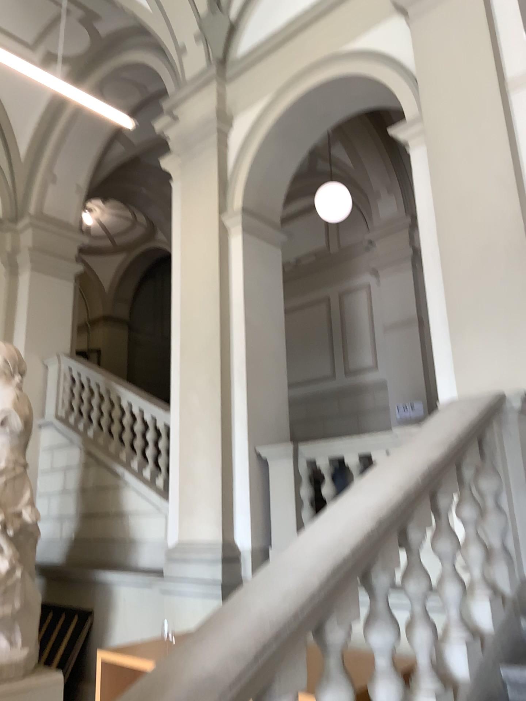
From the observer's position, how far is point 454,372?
3.70 m

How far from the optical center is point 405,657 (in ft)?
9.51

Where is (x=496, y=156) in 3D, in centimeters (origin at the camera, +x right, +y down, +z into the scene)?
(148, -119, 371)

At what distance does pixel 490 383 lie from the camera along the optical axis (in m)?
3.46

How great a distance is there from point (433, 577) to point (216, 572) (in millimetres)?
2650

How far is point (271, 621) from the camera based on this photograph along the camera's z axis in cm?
143

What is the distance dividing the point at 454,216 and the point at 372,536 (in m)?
2.51

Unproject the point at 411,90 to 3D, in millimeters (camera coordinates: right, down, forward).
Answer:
(1120, -1898, 4395)

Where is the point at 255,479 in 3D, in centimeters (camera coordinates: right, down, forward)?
(-6, 115, 492)

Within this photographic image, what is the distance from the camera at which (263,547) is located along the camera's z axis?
15.7 feet

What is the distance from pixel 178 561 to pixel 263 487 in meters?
0.91

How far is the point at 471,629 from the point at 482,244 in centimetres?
226

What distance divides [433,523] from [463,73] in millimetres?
3091

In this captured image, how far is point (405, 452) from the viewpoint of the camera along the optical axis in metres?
2.35

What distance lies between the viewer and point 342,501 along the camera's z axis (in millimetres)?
2016

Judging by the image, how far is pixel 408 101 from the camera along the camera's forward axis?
4.39m

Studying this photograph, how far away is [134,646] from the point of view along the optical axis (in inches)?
126
